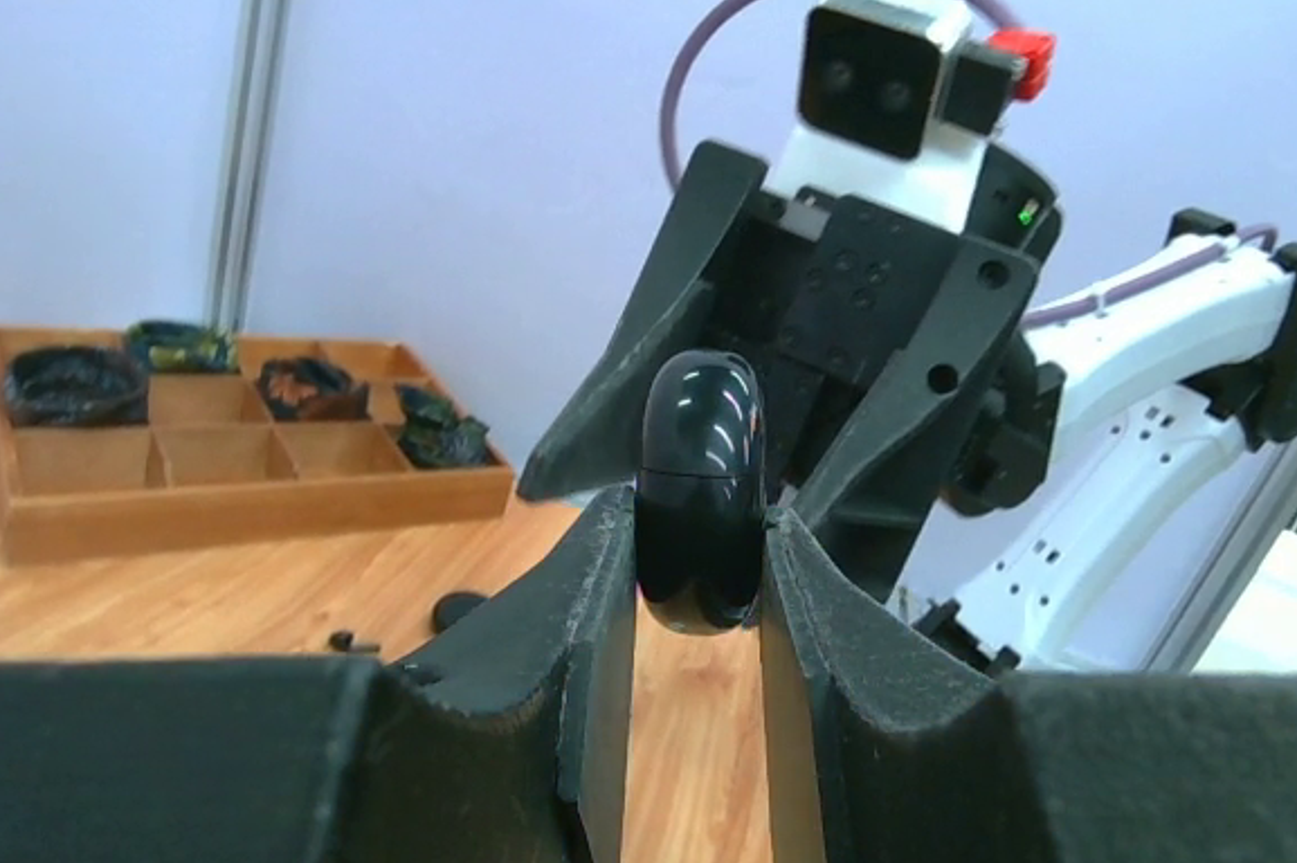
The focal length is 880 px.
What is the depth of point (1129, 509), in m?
0.508
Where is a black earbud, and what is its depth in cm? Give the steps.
Position in the image: (700, 502)
Opposite edges: (700, 351), (700, 632)
Size in pixels = 632 - 351 = 281 px
Actual size ≈ 4.5 cm
Depth = focal length * actual size / size in pixels = 880 * 4.5 / 281 = 14.1 cm
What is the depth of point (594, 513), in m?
0.132
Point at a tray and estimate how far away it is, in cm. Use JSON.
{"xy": [111, 506], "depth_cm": 55.6}
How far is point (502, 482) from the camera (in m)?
0.748
